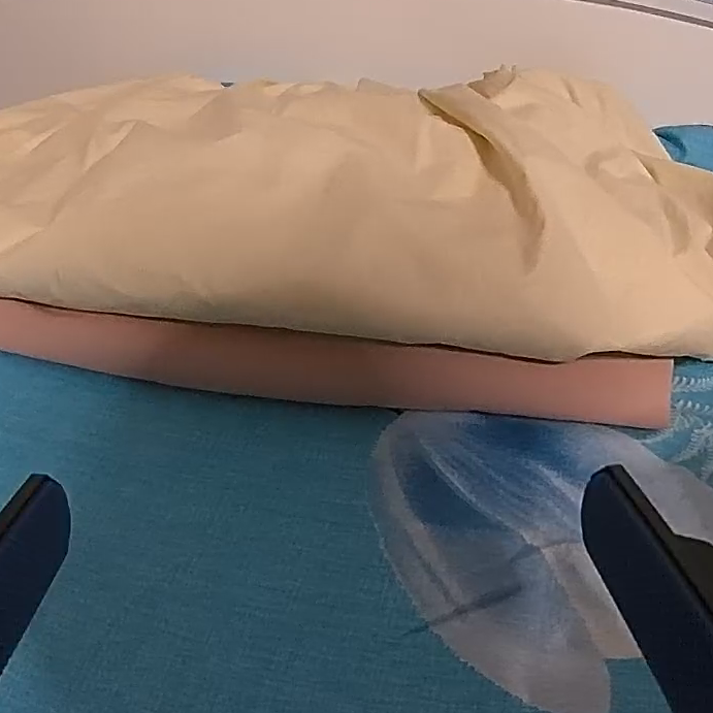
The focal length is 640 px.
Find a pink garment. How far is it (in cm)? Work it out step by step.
Pixel: (225, 359)
Edges: (294, 401), (300, 332)
Span in the image = √((300 − 294)² + (401 − 332)²) = 69 px
Real span ≈ 2.8 cm
Distance = focal length × real span / span in the image = 640 × 2.8 / 69 = 26.0 cm
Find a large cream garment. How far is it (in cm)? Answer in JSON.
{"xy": [517, 215], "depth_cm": 25.4}
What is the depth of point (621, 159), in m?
0.312
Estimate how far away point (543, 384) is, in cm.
24.3
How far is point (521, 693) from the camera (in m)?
0.156
